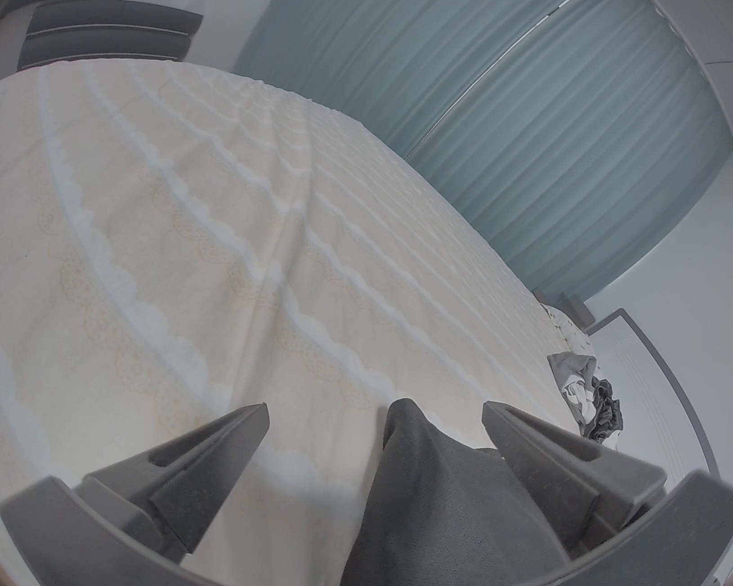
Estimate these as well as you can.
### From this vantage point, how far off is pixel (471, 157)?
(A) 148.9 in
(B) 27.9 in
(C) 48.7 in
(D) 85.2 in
(C)

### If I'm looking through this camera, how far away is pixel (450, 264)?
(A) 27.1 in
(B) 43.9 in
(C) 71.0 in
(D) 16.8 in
(D)

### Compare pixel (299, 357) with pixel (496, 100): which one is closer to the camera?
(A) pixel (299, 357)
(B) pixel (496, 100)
(A)

